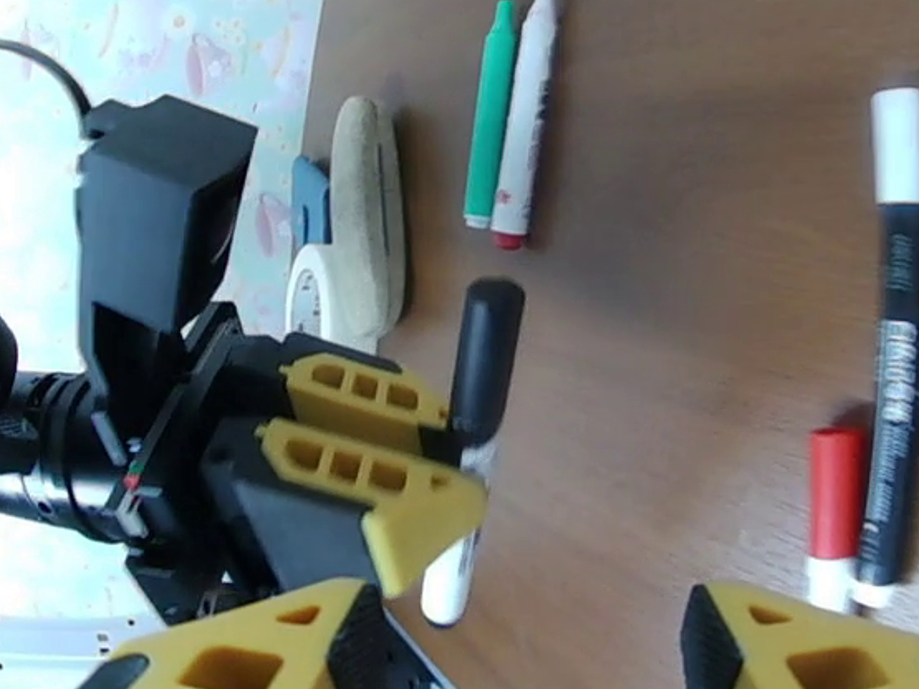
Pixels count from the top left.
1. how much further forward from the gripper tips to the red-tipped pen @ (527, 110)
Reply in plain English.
Approximately 25.2 centimeters.
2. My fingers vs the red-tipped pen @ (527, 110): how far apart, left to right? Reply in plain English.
1.3 centimeters to the left to line up with the red-tipped pen @ (527, 110).
